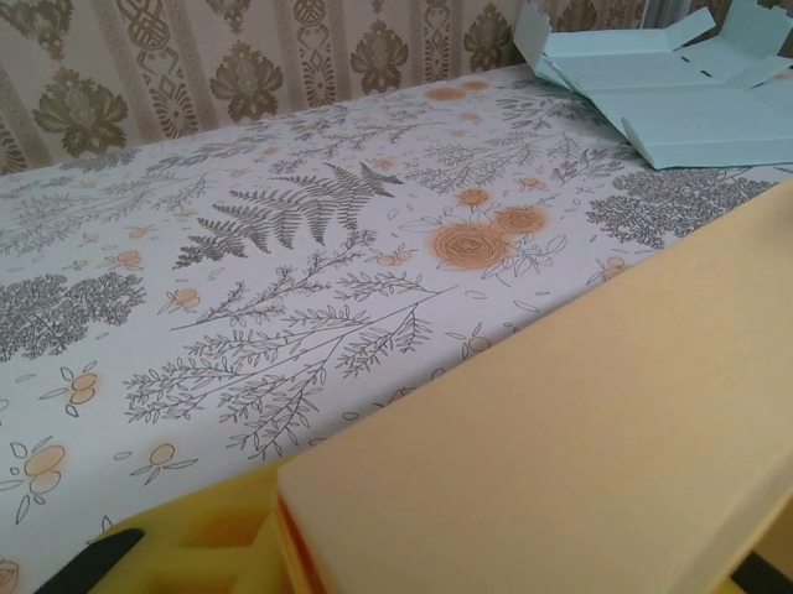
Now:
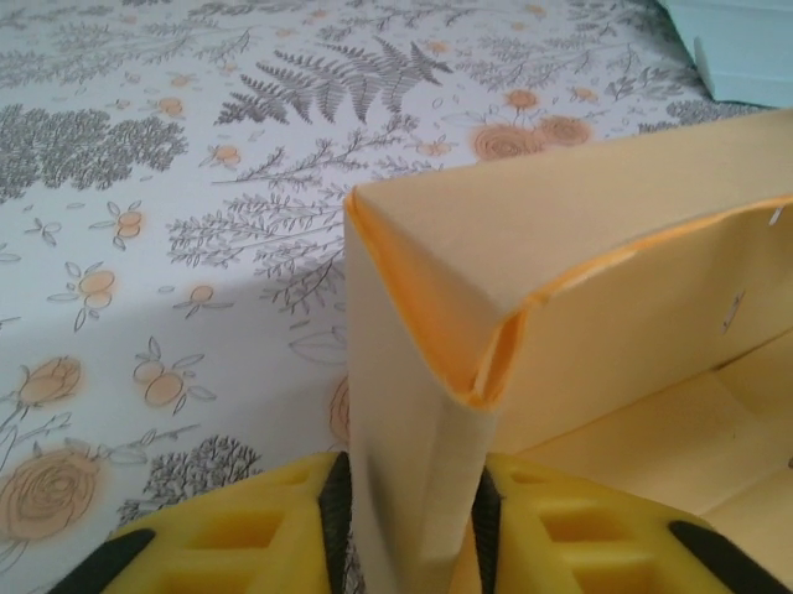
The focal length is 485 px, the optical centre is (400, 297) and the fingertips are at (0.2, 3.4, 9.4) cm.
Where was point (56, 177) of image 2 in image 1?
[6, 350]
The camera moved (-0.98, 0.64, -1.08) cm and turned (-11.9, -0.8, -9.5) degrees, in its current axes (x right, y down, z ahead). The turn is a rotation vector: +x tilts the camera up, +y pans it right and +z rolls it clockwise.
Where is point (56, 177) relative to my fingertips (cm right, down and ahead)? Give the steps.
In image 1: (6, 350)
Lens distortion: small
Corrected for the turn = (6, 350) rotated by (11.9, 0.8, 9.5) degrees = (17, 184)
Shift in x = 17 - 56 = -39 px
Pixels from centre = 17 - 400 = -383 px
Depth = (focal length * move right - pixels from centre * move ahead) / shift = (485 * (-0.98) - (-383) * (-1.08)) / (-39) = (-475.3 - 413.64) / (-39) = -888.94 / (-39) = 22.8 cm
Right of the camera: about -16.4 cm
Down from the camera: about -5.7 cm
From the fingertips = (right, down, depth) - fingertips = (-16.4, -5.7, 22.8) - (0.2, 3.4, 9.4) = (-16.6, -9.1, 13.4) cm
Between the fingers? no
